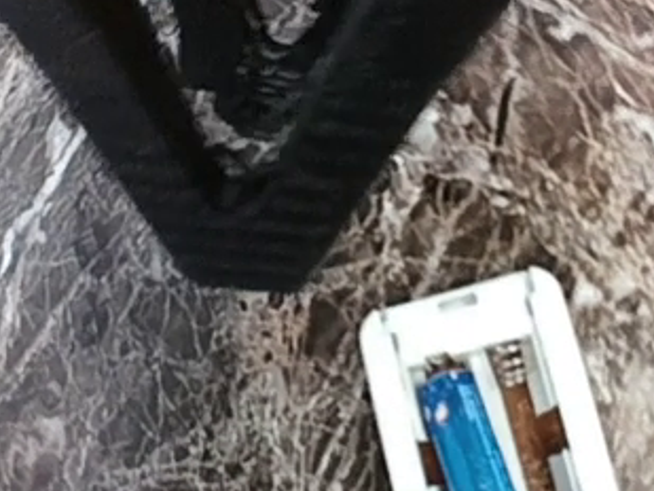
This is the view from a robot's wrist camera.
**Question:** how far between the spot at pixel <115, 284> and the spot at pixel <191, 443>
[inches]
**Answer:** 1.6 in

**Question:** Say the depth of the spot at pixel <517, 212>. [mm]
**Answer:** 142 mm

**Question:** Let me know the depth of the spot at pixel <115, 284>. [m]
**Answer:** 0.165 m

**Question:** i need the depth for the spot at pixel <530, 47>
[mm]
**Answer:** 152 mm

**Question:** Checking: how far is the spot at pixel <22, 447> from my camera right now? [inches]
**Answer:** 6.3 in

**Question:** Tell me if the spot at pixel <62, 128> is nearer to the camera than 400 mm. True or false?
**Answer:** true

